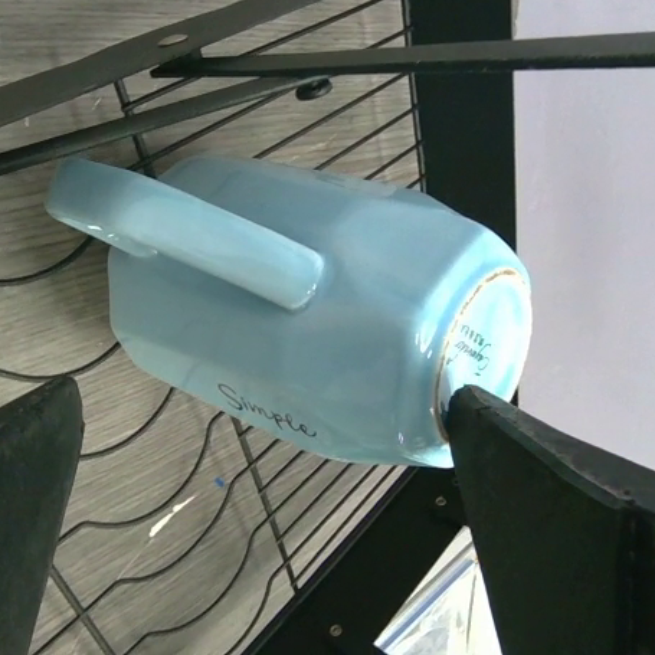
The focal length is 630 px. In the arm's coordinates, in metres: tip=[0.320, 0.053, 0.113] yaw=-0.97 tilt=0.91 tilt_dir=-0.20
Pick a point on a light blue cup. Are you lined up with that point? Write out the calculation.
Light blue cup: at (318, 300)
Spot straight below the gripper: (238, 386)
Gap right in the image ≈ 0.009 m
Gap up in the image ≈ 0.024 m
Image right, in the arm's axes = (cos(yaw), sin(yaw)) = (cos(-0.97), sin(-0.97)) = (0.565, -0.825)
Image up, in the arm's axes = (-sin(yaw), cos(yaw)) = (0.825, 0.565)
Move = gap right × image right + gap up × image up = 0.009 × (0.565, -0.825) + 0.024 × (0.825, 0.565) = (0.025, 0.006) m
New position = tip + move = (0.320, 0.053) + (0.025, 0.006) = (0.345, 0.059) m
Distance to move = √(0.025² + 0.006²) = 0.026 m
Lined up (within 0.02 m)? 0.026 ≥ 0.02, so no
